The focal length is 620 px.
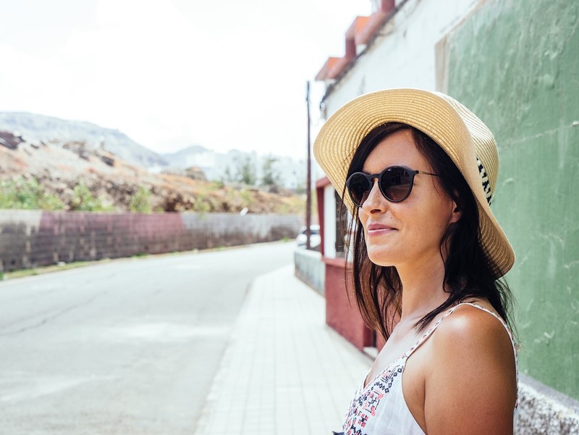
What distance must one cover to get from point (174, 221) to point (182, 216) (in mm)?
935

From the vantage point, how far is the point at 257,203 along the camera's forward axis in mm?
63469

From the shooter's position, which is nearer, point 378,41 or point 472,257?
point 472,257

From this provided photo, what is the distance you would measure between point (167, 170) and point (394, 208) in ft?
222

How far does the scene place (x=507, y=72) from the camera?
3.49 metres

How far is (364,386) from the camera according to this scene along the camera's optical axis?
4.80ft

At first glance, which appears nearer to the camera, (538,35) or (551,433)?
(551,433)

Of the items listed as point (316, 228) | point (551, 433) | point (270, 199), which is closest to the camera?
point (551, 433)

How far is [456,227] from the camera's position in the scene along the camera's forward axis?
4.66ft

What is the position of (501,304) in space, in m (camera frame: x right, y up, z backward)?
(0.47, -0.19, -1.39)

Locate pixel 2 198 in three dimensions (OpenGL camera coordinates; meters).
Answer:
(-11.59, 0.77, -25.17)

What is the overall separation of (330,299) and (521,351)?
6510 millimetres

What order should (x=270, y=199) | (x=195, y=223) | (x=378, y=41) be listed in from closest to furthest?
(x=378, y=41)
(x=195, y=223)
(x=270, y=199)

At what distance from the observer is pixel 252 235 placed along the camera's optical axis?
46438 mm

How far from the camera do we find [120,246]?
30688 mm

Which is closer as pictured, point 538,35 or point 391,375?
point 391,375

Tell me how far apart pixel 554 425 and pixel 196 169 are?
71839mm

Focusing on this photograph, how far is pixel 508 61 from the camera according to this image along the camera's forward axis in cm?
348

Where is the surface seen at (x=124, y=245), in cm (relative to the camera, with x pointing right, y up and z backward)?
(-822, -139, -3100)

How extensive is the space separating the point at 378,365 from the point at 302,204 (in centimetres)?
7137

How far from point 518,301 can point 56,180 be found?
4212 cm

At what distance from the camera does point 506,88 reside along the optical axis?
3.49 metres

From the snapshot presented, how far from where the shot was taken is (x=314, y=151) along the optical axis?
1.94m
